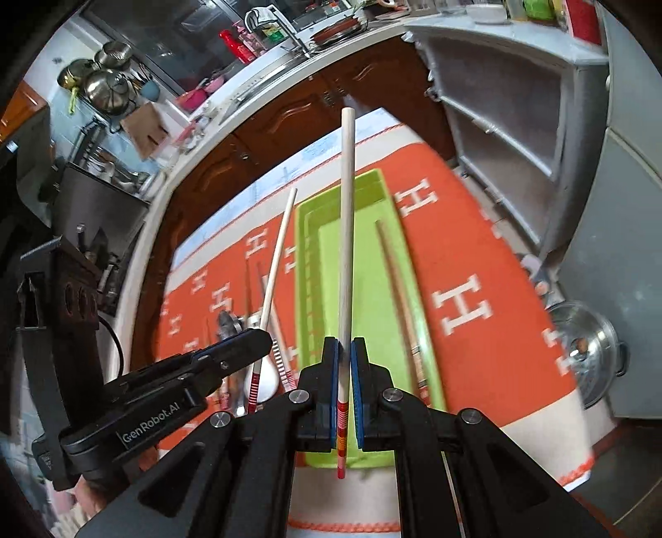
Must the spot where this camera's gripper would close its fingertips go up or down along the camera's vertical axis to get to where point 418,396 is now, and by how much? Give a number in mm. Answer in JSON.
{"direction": "down", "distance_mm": 61}

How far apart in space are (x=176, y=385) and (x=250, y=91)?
1.35 metres

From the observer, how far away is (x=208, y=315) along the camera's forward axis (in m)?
0.41

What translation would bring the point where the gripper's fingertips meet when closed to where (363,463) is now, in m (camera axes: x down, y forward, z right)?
(0.103, 0.034, 0.015)

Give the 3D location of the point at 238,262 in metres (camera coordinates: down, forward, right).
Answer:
(-0.039, 0.422, -0.183)

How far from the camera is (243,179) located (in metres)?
0.89

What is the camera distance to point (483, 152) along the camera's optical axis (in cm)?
73.0

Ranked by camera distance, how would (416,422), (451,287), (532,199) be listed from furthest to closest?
(532,199)
(451,287)
(416,422)

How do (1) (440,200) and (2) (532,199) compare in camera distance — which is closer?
(1) (440,200)

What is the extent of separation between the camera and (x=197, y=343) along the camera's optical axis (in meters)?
0.40

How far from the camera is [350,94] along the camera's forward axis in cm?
71.4

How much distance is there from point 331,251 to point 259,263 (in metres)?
0.14

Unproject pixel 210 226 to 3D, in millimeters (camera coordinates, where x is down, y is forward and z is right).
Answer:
(-147, 571, -333)

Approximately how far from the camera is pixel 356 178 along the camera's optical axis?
293 mm

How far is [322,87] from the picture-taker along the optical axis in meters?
0.67

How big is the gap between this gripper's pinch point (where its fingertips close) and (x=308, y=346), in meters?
0.12

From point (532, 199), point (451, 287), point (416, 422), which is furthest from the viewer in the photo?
point (532, 199)

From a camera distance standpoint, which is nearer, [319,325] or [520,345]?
[520,345]

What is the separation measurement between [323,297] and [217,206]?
0.91 m

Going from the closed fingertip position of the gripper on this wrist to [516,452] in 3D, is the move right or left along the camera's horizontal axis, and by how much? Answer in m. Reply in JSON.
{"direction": "right", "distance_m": 0.049}

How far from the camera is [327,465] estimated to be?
0.17 m

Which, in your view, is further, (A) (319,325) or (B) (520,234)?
(B) (520,234)

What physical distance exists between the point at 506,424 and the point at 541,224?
0.73 m

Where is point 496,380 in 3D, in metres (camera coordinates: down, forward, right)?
(0.081, 0.176, 0.131)

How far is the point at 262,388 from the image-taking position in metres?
0.27

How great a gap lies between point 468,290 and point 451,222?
8.3 cm

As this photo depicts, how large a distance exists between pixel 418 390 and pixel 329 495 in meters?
0.15
